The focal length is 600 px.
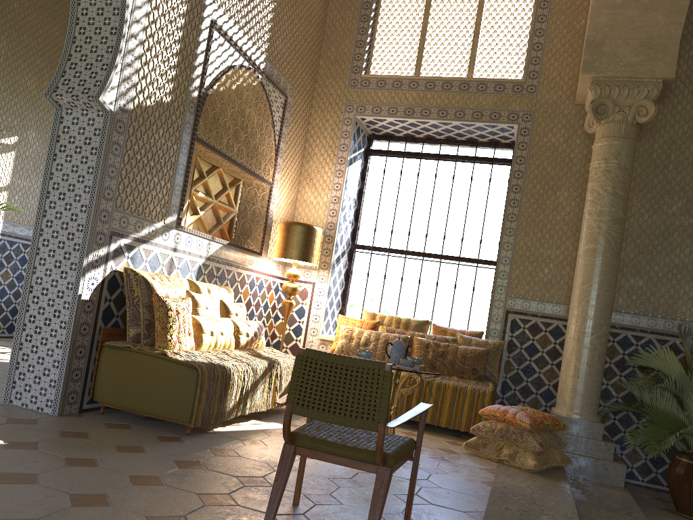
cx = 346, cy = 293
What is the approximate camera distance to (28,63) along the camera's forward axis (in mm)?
11016

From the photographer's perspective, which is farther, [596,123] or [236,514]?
[596,123]

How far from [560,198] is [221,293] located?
5488 millimetres

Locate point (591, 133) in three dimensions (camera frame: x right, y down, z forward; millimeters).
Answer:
(3715, -2435, 9099)

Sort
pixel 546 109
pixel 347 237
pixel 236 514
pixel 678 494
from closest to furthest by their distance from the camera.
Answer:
pixel 236 514 → pixel 678 494 → pixel 546 109 → pixel 347 237

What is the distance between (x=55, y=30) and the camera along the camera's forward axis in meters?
11.5

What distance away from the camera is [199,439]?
594 centimetres

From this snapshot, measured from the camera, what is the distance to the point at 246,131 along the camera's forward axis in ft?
28.7

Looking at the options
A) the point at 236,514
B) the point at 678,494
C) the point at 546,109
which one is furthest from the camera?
the point at 546,109

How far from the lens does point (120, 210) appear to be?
21.1 ft

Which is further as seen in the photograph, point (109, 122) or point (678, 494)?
point (678, 494)

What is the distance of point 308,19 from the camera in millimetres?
10249

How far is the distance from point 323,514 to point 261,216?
6.20m

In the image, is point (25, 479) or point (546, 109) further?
point (546, 109)

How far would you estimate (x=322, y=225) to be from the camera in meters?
10.7

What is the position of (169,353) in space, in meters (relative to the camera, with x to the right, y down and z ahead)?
(-1.82, 0.62, 6.16)

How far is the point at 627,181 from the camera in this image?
848cm

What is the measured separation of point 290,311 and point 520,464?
4.44 meters

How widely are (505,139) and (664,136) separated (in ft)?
8.37

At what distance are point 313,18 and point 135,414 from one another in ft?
24.4

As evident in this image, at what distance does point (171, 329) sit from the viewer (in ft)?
20.8

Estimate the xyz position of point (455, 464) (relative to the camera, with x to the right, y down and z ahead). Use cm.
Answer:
(122, 190, 669)

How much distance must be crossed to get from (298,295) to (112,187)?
4841mm
